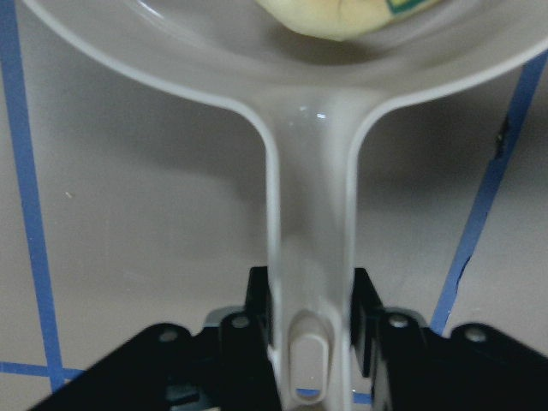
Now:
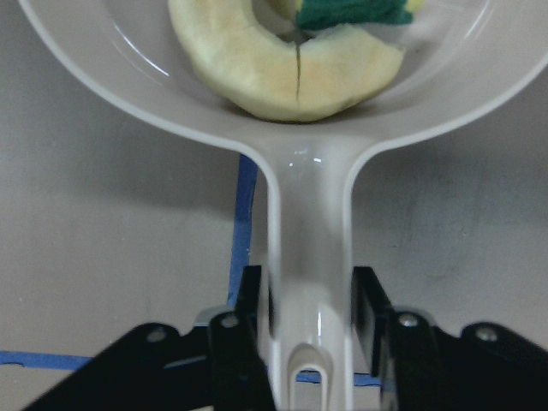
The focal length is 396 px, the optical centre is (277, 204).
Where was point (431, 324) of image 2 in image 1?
on the gripper
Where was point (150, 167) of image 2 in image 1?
[378, 239]
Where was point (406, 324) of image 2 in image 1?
on the gripper
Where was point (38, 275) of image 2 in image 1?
hidden
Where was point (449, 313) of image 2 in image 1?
out of view
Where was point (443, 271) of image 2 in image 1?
out of view
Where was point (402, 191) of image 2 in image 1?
out of view
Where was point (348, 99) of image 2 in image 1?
out of view
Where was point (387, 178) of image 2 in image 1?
out of view
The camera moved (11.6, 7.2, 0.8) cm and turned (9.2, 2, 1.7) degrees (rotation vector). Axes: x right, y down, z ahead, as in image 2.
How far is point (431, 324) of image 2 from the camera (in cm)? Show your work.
Same point in image 1: it moves with the camera, so can't triangulate
Estimated depth ≈ 10.3 cm
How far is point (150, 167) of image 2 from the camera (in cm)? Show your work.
Same point in image 1: (378, 239)
Lens distortion: small
With the camera's turn undone = (378, 239) rotated by (-9.2, -2, -1.7) degrees = (368, 301)
Shift in x = 368 − 150 = 218 px
Pixels from centre = 368 − 277 = 91 px
Depth = (focal length × move right − pixels from centre × move ahead) / shift = (396 × 11.6 − 91 × 0.8) / 218 = (4593.6 − 72.8) / 218 = 4520.8 / 218 = 20.7 cm
